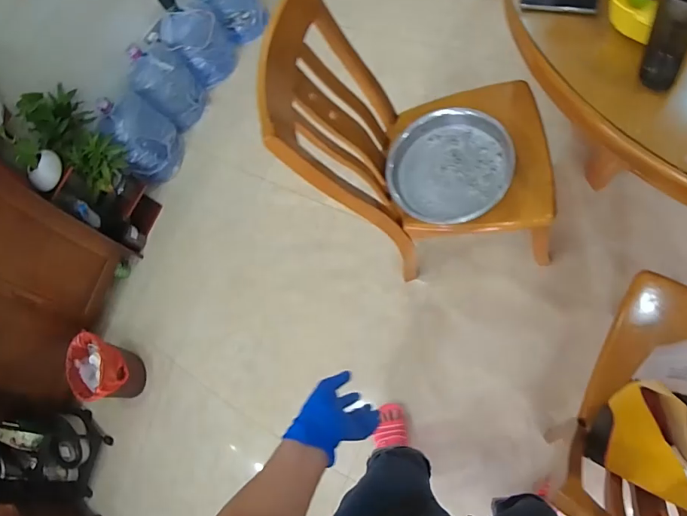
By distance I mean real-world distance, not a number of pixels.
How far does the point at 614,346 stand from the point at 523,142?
1.707 ft

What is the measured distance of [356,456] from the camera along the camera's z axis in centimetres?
133.6

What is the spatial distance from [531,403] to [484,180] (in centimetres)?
67.6

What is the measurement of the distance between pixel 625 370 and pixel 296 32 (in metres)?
0.98

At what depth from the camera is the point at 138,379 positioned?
178.3 centimetres

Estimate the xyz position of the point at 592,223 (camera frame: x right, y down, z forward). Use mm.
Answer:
(787, -101, 1322)

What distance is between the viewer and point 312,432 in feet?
1.77

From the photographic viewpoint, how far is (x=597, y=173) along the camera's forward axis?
1.35 metres

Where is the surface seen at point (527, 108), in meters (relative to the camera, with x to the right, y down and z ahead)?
(0.450, -0.375, 1.051)

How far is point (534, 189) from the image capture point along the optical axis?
0.99 m

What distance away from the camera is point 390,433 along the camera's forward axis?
1.34 meters

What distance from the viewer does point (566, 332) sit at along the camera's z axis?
1251 millimetres

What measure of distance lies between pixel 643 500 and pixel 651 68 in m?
0.76

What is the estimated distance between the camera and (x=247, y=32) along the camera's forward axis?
2055 mm

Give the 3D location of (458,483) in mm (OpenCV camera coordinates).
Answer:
(300, 686, 1253)

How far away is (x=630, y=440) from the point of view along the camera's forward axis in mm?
560

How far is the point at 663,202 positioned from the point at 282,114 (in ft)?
4.03
